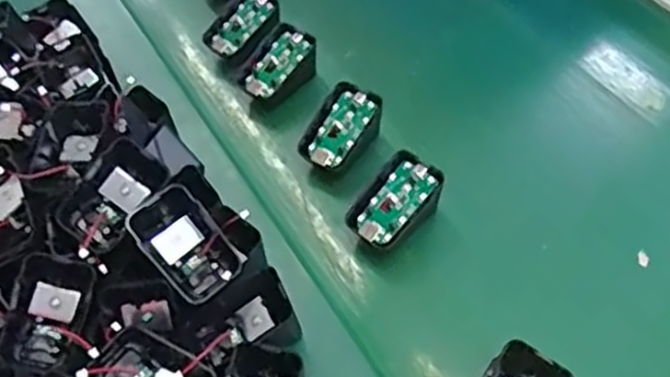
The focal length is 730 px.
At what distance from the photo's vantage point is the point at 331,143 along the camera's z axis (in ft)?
1.821

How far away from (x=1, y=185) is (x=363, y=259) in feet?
0.813

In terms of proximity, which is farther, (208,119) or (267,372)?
(208,119)

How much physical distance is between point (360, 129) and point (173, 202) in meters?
0.161

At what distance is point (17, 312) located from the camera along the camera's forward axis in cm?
45.4

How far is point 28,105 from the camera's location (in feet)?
1.650

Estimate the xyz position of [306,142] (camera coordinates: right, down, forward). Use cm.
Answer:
(-2.1, -3.5, 55.4)

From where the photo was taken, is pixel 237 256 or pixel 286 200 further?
pixel 286 200

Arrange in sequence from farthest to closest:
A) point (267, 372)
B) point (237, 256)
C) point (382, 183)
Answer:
point (382, 183) → point (237, 256) → point (267, 372)

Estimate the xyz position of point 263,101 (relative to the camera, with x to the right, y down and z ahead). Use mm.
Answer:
(-59, -72, 611)

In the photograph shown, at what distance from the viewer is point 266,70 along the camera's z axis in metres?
0.607

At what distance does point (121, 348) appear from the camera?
0.435 m

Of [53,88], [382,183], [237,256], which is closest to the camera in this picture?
[237,256]

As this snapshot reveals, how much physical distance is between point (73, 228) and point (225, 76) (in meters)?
0.230

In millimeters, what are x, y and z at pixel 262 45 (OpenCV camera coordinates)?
(-61, -121, 620)

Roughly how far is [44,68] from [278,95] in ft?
0.596

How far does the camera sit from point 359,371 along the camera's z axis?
443 mm

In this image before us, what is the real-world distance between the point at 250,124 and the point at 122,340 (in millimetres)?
231

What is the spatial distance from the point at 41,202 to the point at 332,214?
0.197 meters

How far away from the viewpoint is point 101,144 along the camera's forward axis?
0.477 m

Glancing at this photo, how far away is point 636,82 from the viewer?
0.593m

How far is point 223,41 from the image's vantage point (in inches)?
25.14

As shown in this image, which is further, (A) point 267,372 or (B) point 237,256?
(B) point 237,256
